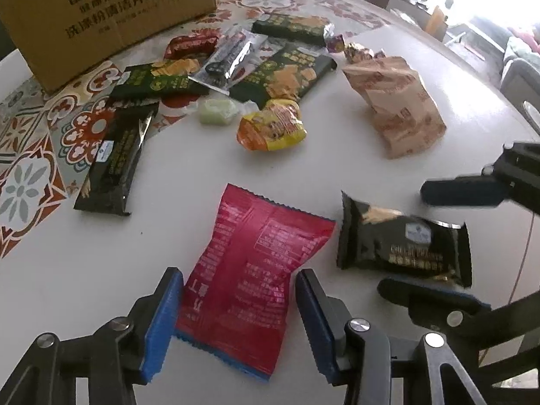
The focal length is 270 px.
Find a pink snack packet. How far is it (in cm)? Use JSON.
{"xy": [255, 255], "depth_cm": 11.2}
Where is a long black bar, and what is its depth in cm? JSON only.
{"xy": [117, 160], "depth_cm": 15.4}
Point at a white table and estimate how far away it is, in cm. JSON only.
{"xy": [70, 303], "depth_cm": 12.6}
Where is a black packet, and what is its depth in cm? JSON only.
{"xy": [402, 242], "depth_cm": 12.0}
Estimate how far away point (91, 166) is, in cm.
15.4
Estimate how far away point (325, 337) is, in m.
0.071
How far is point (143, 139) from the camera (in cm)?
16.5
